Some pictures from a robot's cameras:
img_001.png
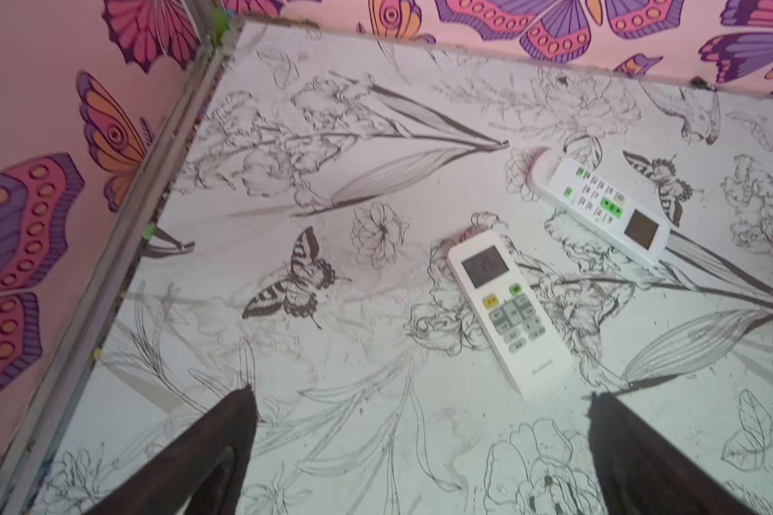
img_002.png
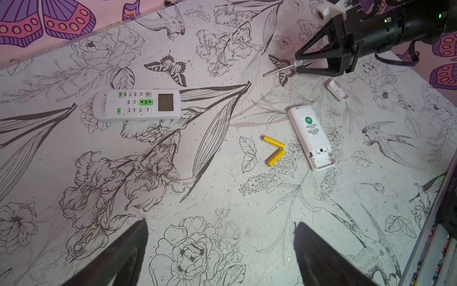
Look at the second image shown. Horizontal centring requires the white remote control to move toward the left.
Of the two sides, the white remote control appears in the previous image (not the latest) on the right.
